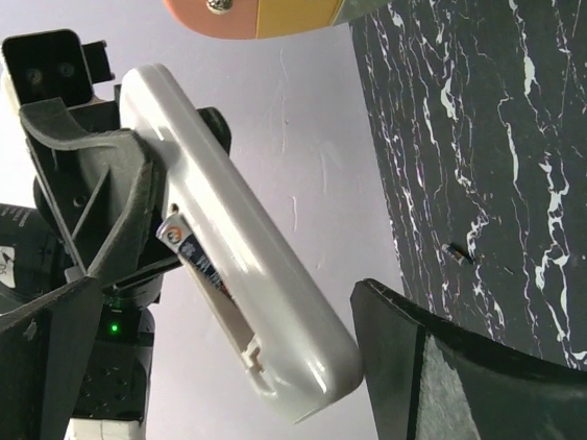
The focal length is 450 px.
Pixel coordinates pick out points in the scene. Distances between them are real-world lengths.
Can you estimate how far the spot at (82,30) is from the spot at (48,413)?
Answer: 29 inches
Depth to the spot at (48,413), please.
Answer: 4 inches
How far off is the spot at (337,163) from whoever took this picture?
Answer: 29 inches
